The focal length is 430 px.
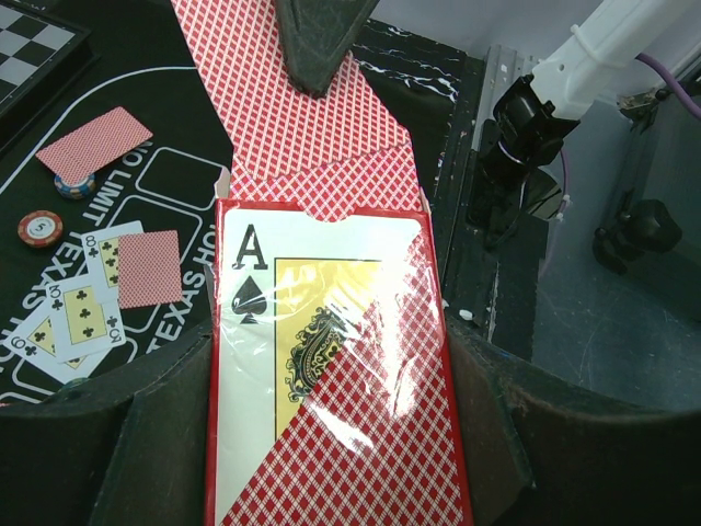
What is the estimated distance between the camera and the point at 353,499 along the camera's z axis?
0.329 feet

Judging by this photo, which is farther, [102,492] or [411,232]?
[411,232]

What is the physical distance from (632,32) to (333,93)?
0.391 meters

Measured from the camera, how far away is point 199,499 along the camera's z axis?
9.9 centimetres

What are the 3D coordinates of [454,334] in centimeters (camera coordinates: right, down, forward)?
(3.0, 1.8, 11.5)

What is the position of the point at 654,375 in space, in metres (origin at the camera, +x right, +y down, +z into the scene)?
(0.382, 0.133, 0.519)

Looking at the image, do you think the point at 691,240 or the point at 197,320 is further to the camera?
the point at 691,240

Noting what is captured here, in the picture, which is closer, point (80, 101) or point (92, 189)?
point (92, 189)

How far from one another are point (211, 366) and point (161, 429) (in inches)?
1.21

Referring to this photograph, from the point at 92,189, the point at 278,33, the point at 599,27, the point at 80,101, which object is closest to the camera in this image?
the point at 278,33

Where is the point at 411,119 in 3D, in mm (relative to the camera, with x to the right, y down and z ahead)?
(102, -218, 636)

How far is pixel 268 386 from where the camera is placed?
10.8 centimetres

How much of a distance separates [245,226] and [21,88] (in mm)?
544

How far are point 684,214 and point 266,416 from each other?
0.605 m

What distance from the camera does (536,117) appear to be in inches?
18.93

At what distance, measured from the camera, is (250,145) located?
138 millimetres

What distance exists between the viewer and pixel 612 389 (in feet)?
1.643

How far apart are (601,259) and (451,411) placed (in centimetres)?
55.8

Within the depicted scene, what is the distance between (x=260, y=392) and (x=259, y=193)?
0.059 meters

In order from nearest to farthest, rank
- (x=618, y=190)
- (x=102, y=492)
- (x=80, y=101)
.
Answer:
(x=102, y=492)
(x=80, y=101)
(x=618, y=190)

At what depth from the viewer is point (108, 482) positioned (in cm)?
6.0

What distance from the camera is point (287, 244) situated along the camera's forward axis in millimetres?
124

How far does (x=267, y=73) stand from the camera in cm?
15.4
